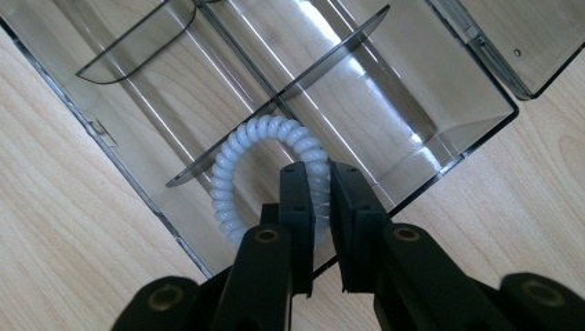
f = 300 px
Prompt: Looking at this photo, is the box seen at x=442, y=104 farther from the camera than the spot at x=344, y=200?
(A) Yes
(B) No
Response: (A)

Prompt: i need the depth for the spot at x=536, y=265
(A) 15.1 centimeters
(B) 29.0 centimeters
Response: (A)

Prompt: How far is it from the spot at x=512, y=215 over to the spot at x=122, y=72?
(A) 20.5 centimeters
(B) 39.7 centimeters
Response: (A)

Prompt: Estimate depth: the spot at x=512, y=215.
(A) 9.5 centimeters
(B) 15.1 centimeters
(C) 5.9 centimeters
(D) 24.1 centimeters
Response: (B)

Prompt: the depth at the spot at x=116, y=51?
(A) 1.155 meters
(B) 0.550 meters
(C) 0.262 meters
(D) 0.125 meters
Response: (D)

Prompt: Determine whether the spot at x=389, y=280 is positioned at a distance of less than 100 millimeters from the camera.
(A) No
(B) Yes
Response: (B)

